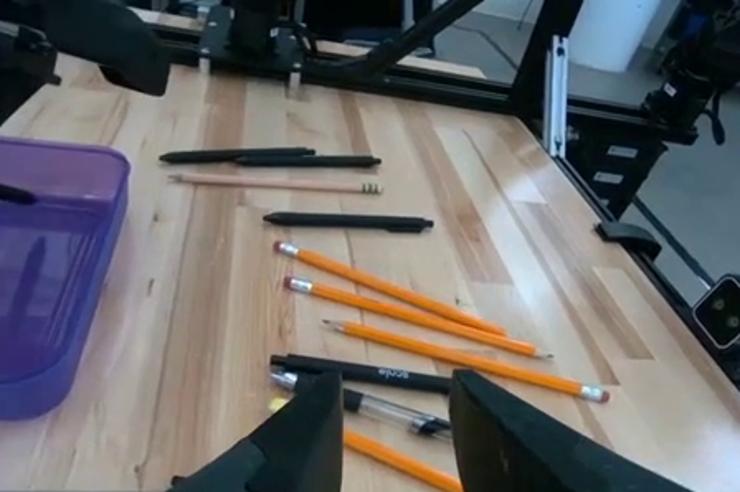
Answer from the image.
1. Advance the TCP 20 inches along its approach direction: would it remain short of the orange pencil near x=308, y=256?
No.
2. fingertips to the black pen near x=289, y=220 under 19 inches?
Yes.
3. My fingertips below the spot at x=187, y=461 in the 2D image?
No.
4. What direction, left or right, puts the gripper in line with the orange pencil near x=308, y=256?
Left.
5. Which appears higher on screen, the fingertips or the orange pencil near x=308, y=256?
The orange pencil near x=308, y=256.
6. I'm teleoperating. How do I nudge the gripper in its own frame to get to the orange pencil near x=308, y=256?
1.8 inches to the left, 1.8 inches down and 11.1 inches forward.
